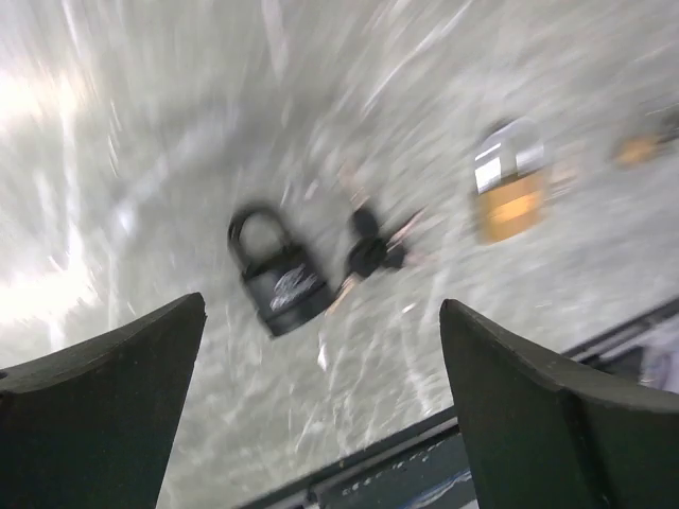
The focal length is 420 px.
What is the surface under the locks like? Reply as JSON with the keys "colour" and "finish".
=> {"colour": "grey", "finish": "shiny"}
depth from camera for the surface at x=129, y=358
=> Depth: 96 mm.
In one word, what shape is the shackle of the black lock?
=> Curved
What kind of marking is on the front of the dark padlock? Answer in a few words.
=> pale, shiny lettering
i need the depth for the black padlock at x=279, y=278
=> Estimated at 281 mm.
